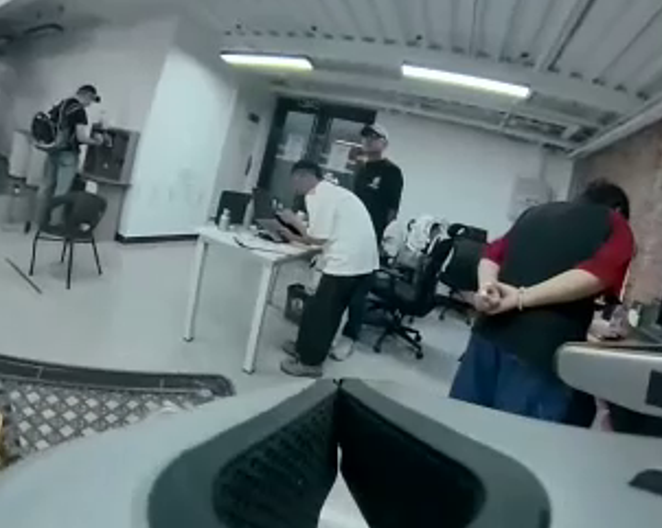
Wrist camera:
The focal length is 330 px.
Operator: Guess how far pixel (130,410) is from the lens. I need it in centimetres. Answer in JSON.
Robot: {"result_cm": 61.4}
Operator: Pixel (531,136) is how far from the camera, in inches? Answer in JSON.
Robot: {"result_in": 149.2}
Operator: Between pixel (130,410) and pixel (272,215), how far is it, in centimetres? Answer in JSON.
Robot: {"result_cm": 175.3}
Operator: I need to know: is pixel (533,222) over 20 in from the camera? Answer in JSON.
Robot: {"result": true}
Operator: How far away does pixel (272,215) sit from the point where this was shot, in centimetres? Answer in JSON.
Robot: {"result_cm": 224.4}
